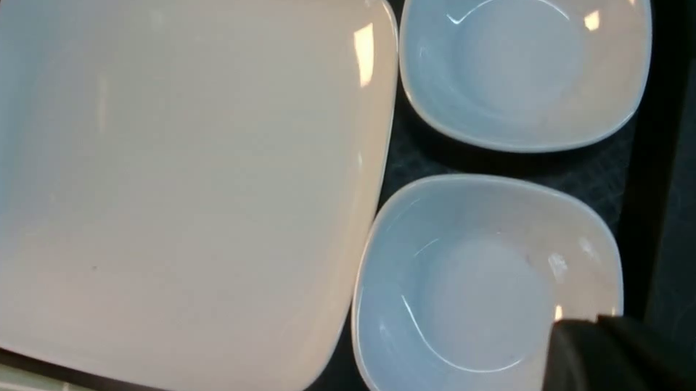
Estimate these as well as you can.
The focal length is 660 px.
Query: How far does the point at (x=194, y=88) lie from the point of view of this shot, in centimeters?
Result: 38.1 centimeters
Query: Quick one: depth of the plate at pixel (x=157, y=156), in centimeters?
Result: 37.6 centimeters
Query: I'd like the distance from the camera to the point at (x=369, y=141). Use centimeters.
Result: 36.6 centimeters
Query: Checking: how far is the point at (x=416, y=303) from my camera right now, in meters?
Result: 0.344 meters
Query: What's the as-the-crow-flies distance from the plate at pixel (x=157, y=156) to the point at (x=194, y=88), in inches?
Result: 1.7 inches
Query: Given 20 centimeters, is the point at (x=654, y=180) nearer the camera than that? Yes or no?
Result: no
